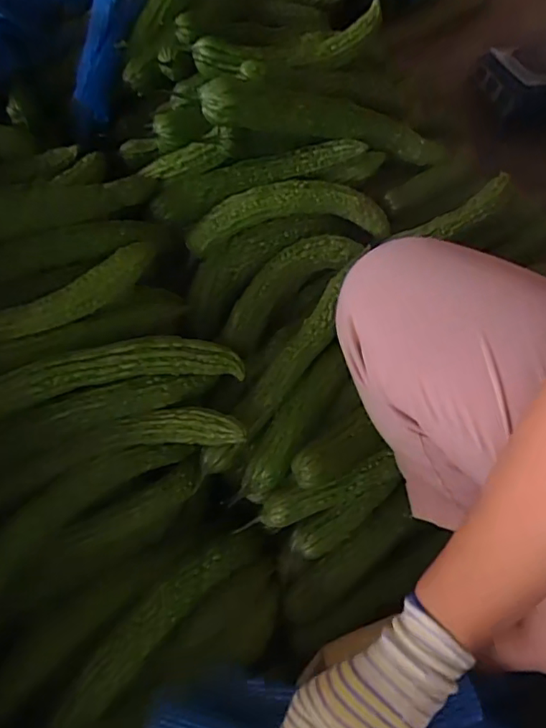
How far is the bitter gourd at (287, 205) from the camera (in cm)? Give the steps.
Endpoints: (187, 236), (386, 215)
Physical size ~ 24.5 cm
Apparent size = sqrt((386 - 187)**2 + (236 - 215)**2) = 200 px
Focal length ~ 570 px
Distance = focal length * physical size / apparent size = 570 * 24.5 / 200 = 69.8 cm
